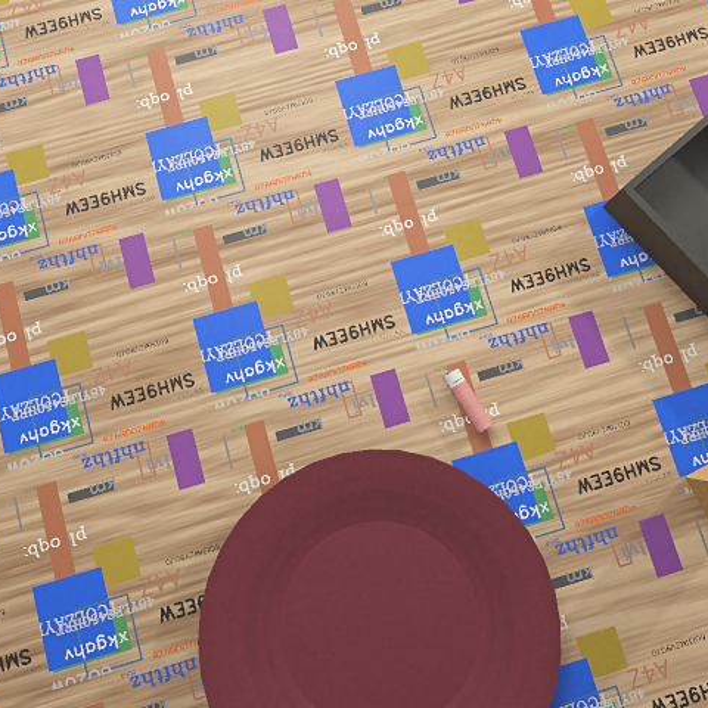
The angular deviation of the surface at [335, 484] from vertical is 70 deg.
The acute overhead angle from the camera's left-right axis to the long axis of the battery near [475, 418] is 59 deg.
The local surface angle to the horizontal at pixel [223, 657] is 20 deg.
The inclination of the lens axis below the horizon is 82 deg.
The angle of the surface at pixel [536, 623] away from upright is 70 deg.
